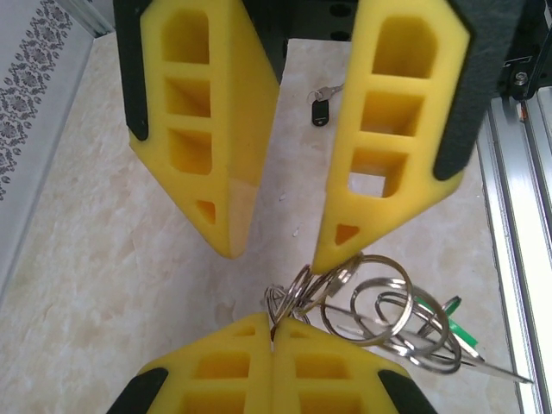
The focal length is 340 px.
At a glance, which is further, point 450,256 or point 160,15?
point 450,256

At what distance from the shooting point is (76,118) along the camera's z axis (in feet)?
2.212

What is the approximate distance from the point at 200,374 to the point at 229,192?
1.53 inches

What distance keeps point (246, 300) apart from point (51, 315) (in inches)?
12.81

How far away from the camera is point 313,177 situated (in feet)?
1.356

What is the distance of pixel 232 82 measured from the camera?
0.071 m

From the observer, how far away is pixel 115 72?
0.678 metres

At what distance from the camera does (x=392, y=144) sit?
66mm

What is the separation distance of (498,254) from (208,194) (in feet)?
1.058

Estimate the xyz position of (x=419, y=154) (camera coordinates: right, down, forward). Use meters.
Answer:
(0.029, -0.011, 0.065)

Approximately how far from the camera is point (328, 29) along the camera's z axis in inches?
4.35

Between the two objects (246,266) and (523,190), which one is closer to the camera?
(523,190)

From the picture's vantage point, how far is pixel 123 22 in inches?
2.73

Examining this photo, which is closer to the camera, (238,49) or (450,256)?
(238,49)

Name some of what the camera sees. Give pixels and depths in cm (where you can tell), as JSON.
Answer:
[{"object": "keyring", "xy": [373, 312]}, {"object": "black-headed key", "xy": [321, 109], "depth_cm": 43.8}]

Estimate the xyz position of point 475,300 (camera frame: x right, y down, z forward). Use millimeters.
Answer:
(184, 81, 301)

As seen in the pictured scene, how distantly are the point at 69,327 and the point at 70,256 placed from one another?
0.366 ft

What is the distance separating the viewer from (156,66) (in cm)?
7.1
